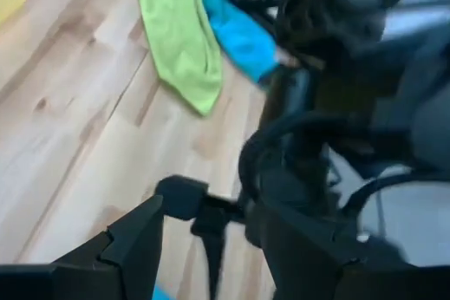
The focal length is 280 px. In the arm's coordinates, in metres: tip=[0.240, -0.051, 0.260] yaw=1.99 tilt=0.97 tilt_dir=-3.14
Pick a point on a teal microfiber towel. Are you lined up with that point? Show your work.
Teal microfiber towel: pixel (162, 299)
Spot straight below the gripper: (75, 276)
Offset right in the image ≈ 0.105 m
Offset up in the image ≈ -0.020 m
Image right, in the arm's axes = (cos(yaw), sin(yaw)) = (cos(1.99), sin(1.99)) = (-0.407, 0.913)
Image up, in the arm's axes = (-sin(yaw), cos(yaw)) = (-0.913, -0.407)
Move = offset right * image right + offset up * image up = 0.105 * (-0.407, 0.913) + (-0.020) * (-0.913, -0.407) = (-0.024, 0.104) m
Target = tip + move = (0.240, -0.051) + (-0.024, 0.104) = (0.216, 0.053) m
Distance to move = sqrt((-0.024)^2 + 0.104^2) = 0.107 m
Lined up (within 0.02 m)? 0.107 >= 0.02, so no
